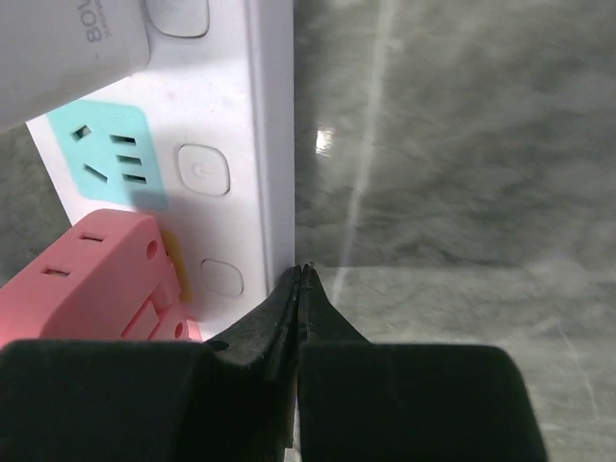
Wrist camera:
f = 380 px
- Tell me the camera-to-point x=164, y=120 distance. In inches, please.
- about 3.9 inches
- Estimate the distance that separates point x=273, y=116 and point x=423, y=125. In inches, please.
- about 1.8 inches
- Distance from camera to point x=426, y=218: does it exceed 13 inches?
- no
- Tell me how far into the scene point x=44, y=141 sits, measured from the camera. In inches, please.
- about 4.5 inches
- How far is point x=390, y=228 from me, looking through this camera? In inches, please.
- about 5.4 inches
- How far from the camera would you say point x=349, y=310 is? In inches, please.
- about 6.6 inches
